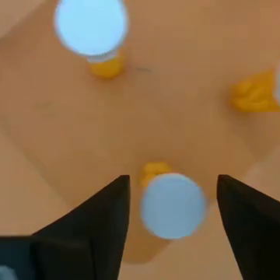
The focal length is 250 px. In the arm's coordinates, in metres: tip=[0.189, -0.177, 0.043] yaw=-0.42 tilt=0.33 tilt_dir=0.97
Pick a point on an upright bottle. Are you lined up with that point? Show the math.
Upright bottle: at (170, 204)
Where the gripper would land: (172, 184)
Error right in the picture ~ -0.002 m
Error up in the picture ~ -0.004 m
Picture right, in the arm's axes = (cos(yaw), sin(yaw)) = (cos(-0.42), sin(-0.42)) = (0.913, -0.408)
Picture up, in the arm's axes = (-sin(yaw), cos(yaw)) = (0.408, 0.913)
Move = error right * picture right + error up * picture up = -0.002 * (0.913, -0.408) + (-0.004) * (0.408, 0.913) = (-0.003, -0.003) m
New position = tip + move = (0.189, -0.177) + (-0.003, -0.003) = (0.186, -0.180) m
Length of the move = sqrt((-0.003)**2 + (-0.003)**2) = 0.004 m
Lined up (within 0.02 m)? 0.004 < 0.02, so yes
